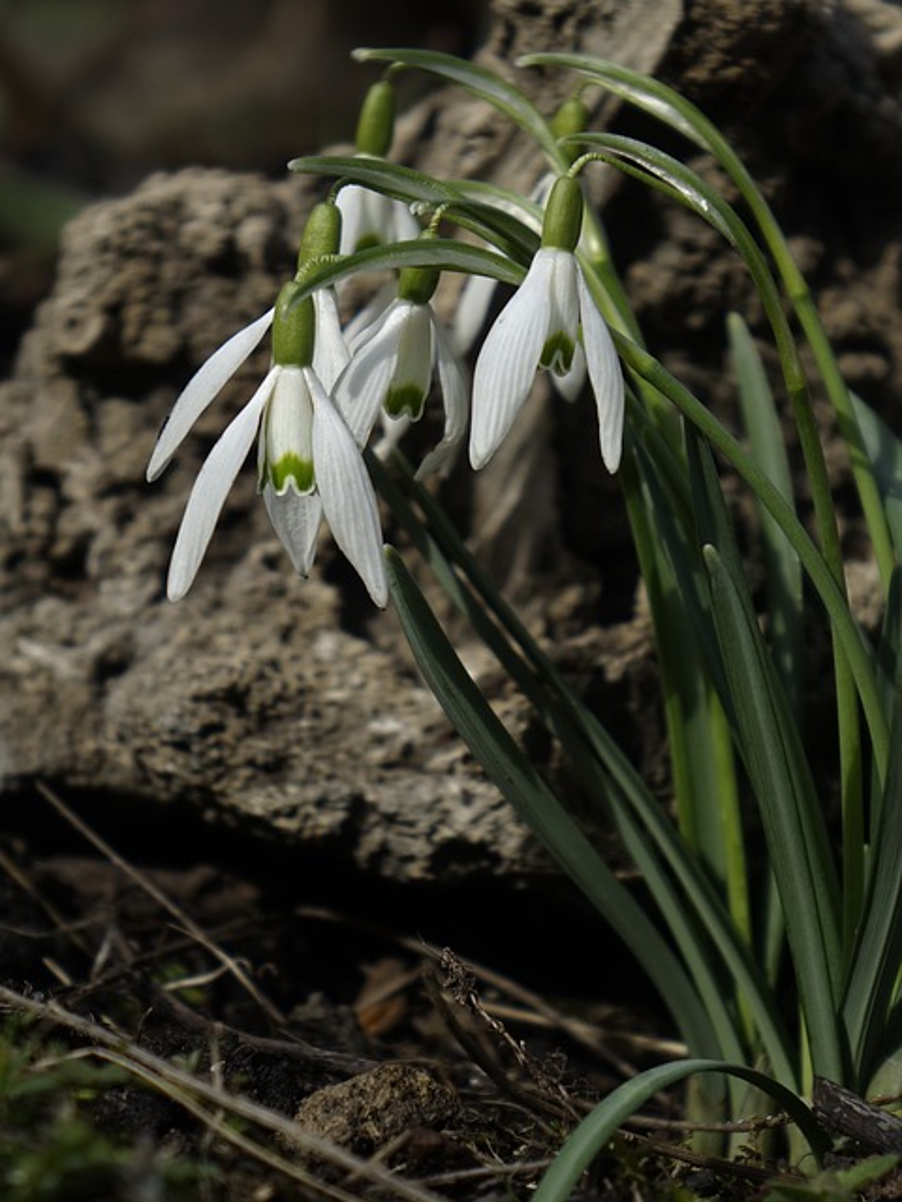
**Question:** How far is the white petal at pixel 348,494 from where the picture was taken? Answer in centimetres. A rough figure will do.
**Answer:** around 28 cm

**Question:** Range to the green leaf at pixel 607,784? Answer in centimetres. A rough figure will do.
**Answer:** around 34 cm

**Question:** So how far away from us is the strap-shaped leaf at pixel 784,816 in this picture? Answer in centimetres. A rough figure will do.
**Answer:** around 31 cm

**Question:** The rock at pixel 376,1107 vs the surface at 115,752, which is nearer the lens?
**Answer:** the rock at pixel 376,1107

